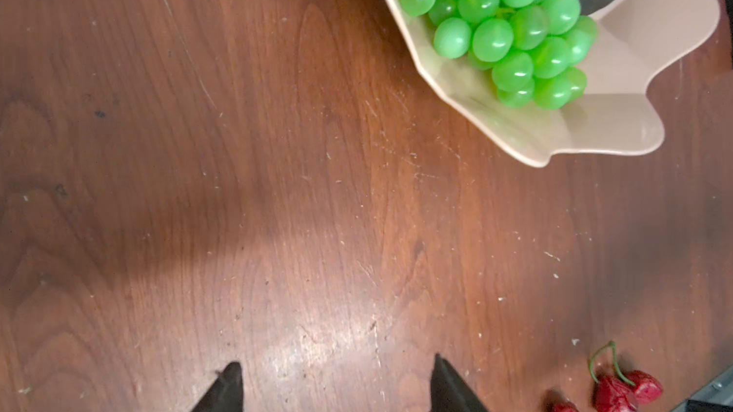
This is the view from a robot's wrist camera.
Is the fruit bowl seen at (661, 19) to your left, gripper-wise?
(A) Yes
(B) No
(B) No
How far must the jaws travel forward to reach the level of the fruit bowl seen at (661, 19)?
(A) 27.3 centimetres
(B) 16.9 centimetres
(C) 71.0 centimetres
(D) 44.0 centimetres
(B) 16.9 centimetres
